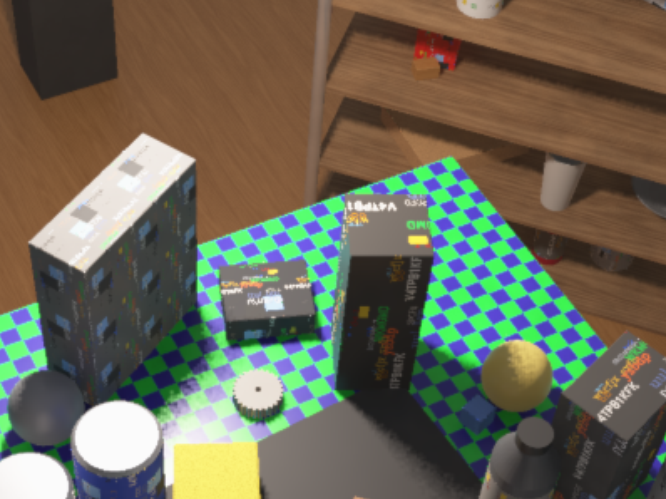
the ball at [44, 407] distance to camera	1.2 m
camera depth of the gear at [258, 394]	1.3 m
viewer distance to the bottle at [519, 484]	1.1 m
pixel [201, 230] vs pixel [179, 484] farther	pixel [201, 230]
